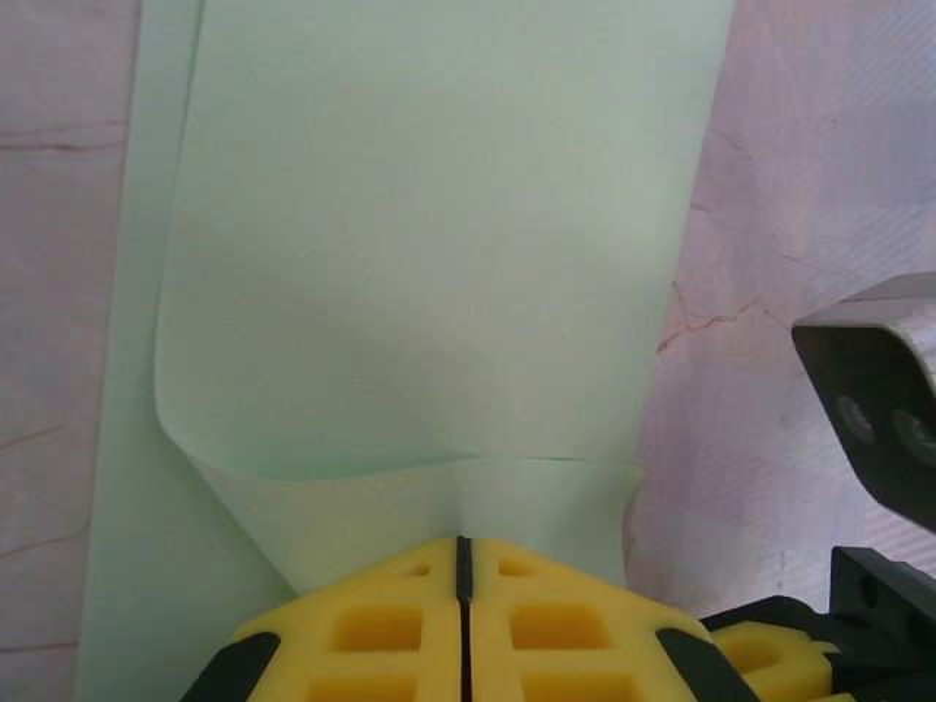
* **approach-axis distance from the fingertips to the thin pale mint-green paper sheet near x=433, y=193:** 1.4 cm
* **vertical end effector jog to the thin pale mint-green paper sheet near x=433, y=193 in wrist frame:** up: 5.7 cm
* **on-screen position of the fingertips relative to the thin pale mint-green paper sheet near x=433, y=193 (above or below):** below
